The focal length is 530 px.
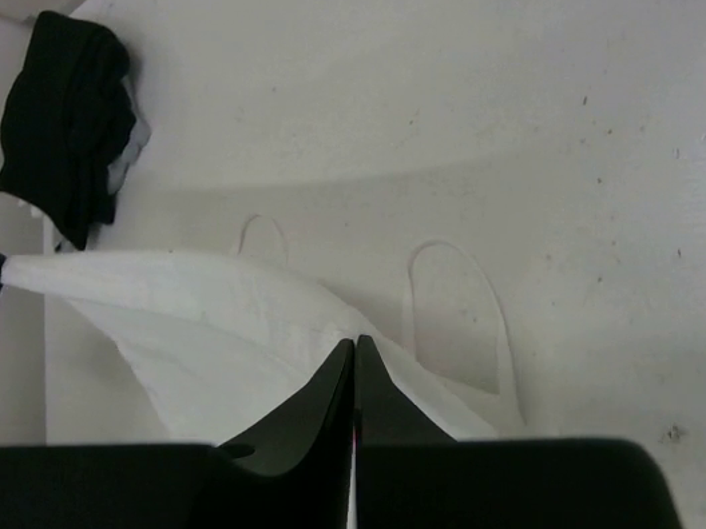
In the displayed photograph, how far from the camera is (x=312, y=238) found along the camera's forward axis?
0.371 meters

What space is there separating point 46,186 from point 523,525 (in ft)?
2.125

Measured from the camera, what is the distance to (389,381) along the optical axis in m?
0.109

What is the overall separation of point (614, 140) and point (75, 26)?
0.522 metres

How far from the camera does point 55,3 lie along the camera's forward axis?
2.256 feet

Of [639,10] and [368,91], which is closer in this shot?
[639,10]

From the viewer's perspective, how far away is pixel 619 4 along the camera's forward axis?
0.242 m

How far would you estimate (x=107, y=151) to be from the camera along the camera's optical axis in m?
0.526

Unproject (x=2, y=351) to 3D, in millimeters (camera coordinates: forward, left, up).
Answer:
(713, 470, -117)

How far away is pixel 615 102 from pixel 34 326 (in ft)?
2.536

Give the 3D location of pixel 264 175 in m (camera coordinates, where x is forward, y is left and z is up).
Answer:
(0.407, 0.067, 0.068)

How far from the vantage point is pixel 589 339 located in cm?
24.6

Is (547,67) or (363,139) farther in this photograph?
(363,139)

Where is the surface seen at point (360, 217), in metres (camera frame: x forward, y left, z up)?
(0.342, -0.005, 0.031)

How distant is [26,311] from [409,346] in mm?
643

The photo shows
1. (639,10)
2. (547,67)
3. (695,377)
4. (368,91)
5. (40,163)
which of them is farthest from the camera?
(40,163)

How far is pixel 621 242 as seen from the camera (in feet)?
0.782

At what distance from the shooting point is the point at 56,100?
52.9 centimetres

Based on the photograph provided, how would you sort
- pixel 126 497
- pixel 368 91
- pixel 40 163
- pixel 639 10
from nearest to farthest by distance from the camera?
1. pixel 126 497
2. pixel 639 10
3. pixel 368 91
4. pixel 40 163

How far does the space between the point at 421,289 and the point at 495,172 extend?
79 millimetres

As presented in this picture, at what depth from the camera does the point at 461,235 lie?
11.55 inches

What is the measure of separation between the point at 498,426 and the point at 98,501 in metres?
0.267

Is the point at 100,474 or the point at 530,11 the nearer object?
the point at 100,474
